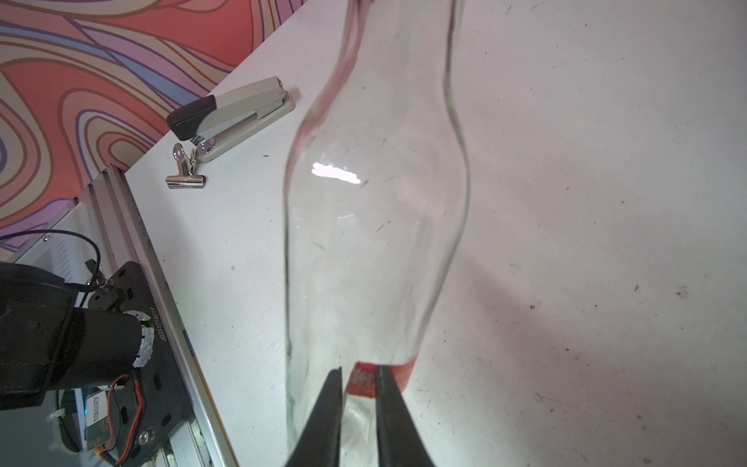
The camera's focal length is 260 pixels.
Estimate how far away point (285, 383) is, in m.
0.225
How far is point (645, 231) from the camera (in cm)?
19.2
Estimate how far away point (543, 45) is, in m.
0.279
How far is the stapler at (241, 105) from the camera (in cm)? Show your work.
True size ~ 14.2 cm
Edge pixels: (183, 141), (281, 82)
Size in pixels = sqrt((281 - 183)**2 + (141 - 82)**2) = 114 px
Distance = focal length * true size / size in pixels = 260 * 14.2 / 114 = 32.4 cm
